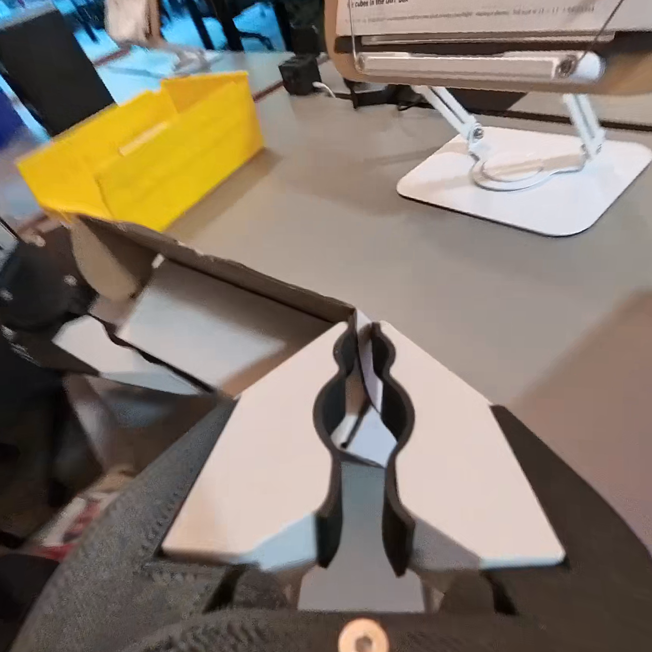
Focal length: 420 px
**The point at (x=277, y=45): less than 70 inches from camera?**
No.

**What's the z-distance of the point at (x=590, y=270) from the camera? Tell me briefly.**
Approximately 12.8 inches.

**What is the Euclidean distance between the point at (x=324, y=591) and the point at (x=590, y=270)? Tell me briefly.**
Straight line: 12.2 inches.

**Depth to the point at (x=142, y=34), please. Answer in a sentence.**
I'd say 45.3 inches.

